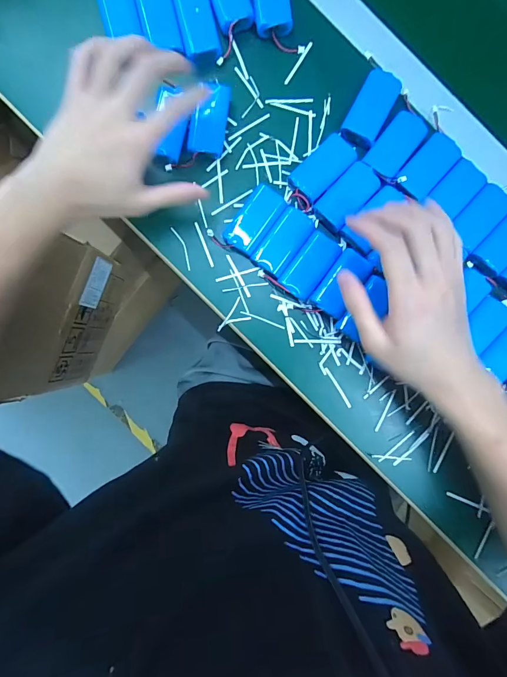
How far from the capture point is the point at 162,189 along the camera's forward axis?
1.061 ft

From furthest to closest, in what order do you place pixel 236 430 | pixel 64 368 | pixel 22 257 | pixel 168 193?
pixel 64 368 → pixel 236 430 → pixel 168 193 → pixel 22 257

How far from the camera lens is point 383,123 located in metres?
0.364

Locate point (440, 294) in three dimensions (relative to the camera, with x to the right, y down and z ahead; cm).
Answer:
(14.2, -3.4, 26.6)

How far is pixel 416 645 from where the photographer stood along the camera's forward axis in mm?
212

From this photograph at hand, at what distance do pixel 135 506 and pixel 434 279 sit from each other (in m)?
0.297

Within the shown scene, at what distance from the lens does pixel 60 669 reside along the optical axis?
161mm

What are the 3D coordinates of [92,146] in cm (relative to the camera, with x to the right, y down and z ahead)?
(-13.3, -15.8, 29.0)

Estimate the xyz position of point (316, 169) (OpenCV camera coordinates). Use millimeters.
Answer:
(64, -173, 362)

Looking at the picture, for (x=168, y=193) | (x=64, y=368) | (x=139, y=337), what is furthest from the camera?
(x=139, y=337)

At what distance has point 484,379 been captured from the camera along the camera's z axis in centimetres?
28.3

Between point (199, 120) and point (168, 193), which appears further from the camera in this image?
point (199, 120)

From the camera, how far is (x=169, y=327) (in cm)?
104.3

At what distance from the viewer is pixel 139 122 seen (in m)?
0.297

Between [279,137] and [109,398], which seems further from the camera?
[109,398]

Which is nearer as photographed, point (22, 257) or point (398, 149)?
point (22, 257)

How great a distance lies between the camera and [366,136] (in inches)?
14.27

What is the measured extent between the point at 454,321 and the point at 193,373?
1.446ft

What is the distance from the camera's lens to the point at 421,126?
364mm

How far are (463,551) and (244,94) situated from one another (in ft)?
1.776

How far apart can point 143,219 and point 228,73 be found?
0.176m

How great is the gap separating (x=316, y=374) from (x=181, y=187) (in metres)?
0.230

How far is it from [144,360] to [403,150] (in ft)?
2.958
